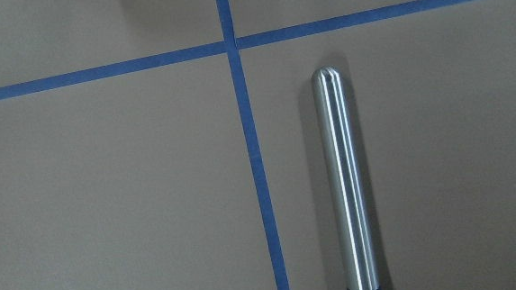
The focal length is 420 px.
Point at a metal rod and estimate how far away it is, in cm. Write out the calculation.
Location: (360, 271)
Edges: (330, 183), (359, 178)
Size in pixels = √((359 − 330)² + (183 − 178)²) = 29 px
Actual size ≈ 2.3 cm
Depth = focal length × actual size ÷ size in pixels = 420 × 2.3 ÷ 29 = 33.3 cm
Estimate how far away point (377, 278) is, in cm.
32.6
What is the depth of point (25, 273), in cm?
34.0
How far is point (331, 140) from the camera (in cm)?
32.8
